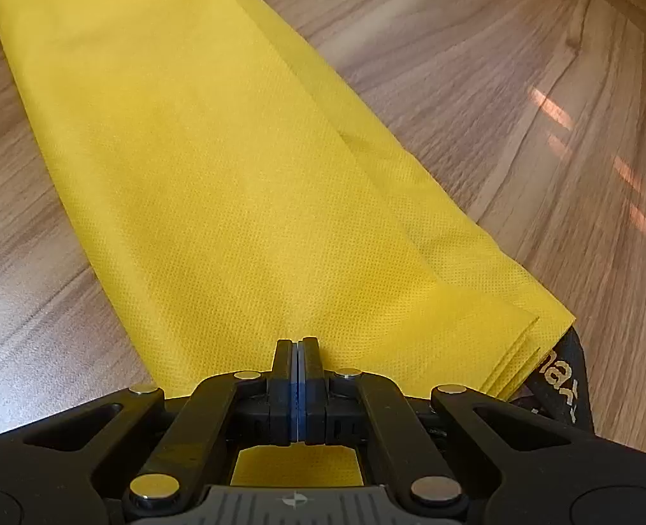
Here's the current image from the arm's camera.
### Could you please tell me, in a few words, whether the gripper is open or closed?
Closed, fingertips together

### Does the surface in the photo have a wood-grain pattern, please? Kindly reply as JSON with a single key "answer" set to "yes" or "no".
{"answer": "yes"}

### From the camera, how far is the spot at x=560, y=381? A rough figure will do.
About 16 cm.

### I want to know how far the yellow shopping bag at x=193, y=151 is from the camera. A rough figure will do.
About 16 cm.

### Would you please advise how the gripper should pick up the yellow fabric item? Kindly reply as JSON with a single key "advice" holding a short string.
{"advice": "Open the fingers, pinch several of the folded layers together near an edge, and lift slowly so that it does not unfold."}

